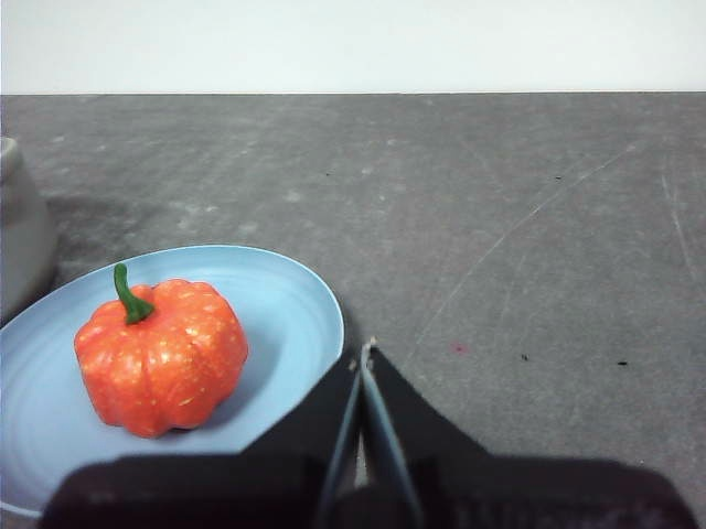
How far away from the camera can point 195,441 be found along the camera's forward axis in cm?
25.1

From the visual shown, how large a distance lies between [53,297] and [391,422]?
0.302 m

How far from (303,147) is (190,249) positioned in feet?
0.848

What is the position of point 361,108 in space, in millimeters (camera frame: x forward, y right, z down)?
(684, -1, -213)

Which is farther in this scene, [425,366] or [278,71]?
[278,71]

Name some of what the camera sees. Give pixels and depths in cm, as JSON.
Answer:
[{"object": "plate", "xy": [289, 320], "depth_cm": 31.9}]

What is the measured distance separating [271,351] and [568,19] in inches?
23.82

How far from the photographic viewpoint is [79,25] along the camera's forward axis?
2.469 feet

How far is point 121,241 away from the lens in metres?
0.417

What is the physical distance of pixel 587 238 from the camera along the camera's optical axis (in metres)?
0.385

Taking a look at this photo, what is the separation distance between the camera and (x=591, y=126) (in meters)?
0.584

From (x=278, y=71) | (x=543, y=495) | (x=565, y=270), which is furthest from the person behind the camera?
(x=278, y=71)

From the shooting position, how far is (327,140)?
589 millimetres

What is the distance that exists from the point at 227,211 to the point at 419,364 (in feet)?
0.824

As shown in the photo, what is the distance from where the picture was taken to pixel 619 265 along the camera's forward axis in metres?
0.356

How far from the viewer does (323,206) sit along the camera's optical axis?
453mm

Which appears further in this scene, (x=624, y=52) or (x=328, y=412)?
(x=624, y=52)

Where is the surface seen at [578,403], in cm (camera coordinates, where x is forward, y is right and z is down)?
(26.0, 11.3, 7.3)
